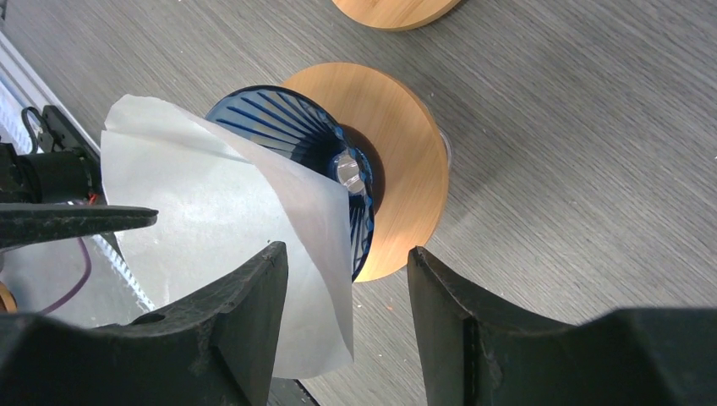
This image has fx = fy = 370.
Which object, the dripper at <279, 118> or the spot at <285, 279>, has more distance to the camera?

dripper at <279, 118>

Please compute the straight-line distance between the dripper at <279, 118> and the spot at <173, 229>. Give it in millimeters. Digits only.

64

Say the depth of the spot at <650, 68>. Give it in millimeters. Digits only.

201

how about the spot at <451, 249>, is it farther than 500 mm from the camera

no

